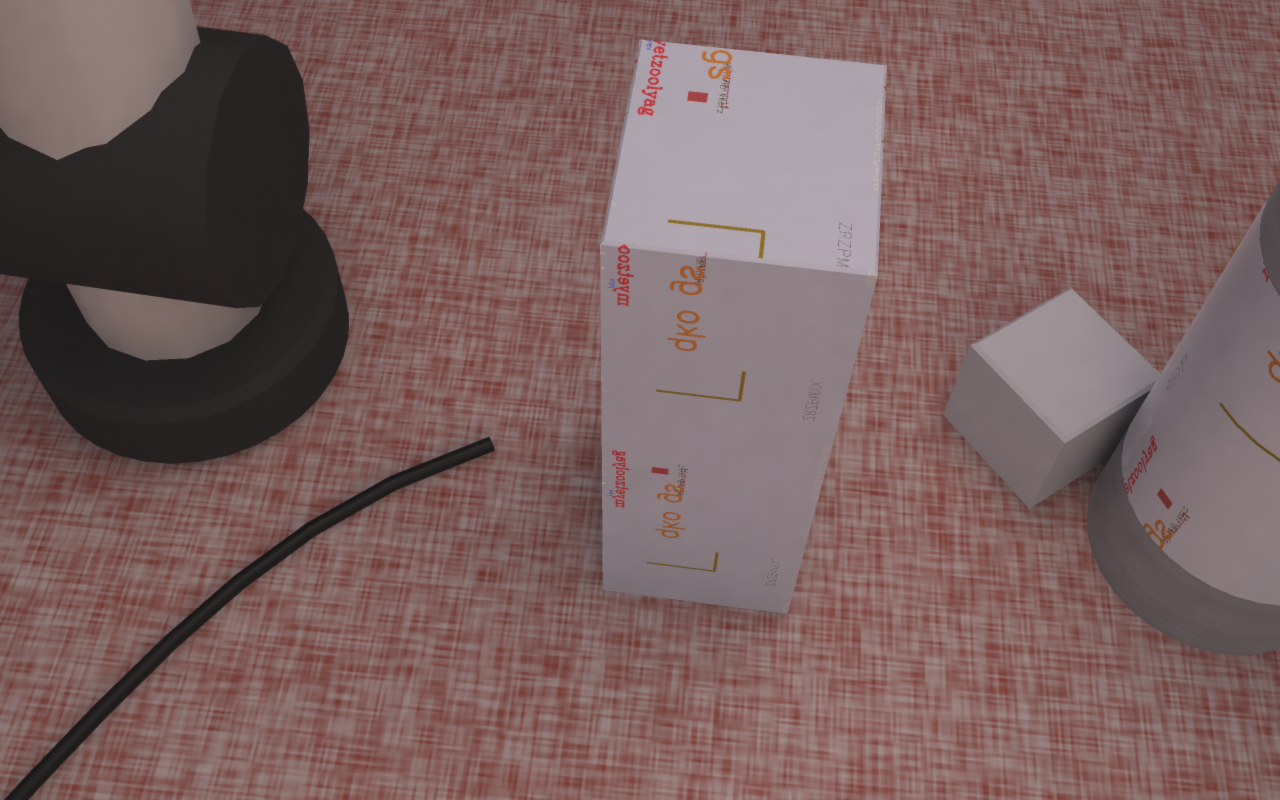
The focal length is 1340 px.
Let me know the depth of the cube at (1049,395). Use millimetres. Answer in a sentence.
Looking through the camera, the cube at (1049,395) is about 458 mm away.
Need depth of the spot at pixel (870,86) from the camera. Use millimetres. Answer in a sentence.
The spot at pixel (870,86) sits 341 mm from the camera.
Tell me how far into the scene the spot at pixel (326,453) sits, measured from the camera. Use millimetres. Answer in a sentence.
The spot at pixel (326,453) sits 496 mm from the camera.
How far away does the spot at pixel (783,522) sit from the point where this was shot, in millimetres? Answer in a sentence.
The depth of the spot at pixel (783,522) is 410 mm.
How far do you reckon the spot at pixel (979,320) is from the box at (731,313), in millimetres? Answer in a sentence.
The direct distance between the spot at pixel (979,320) and the box at (731,313) works out to 238 mm.
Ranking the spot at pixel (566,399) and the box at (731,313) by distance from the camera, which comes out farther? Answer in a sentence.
Of the spot at pixel (566,399) and the box at (731,313), the camera is farther from the spot at pixel (566,399).
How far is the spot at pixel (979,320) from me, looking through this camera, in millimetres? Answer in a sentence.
The spot at pixel (979,320) appears at a camera distance of 536 mm.
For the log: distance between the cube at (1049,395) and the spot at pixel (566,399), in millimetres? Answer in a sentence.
Going straight from the cube at (1049,395) to the spot at pixel (566,399) covers 176 mm.
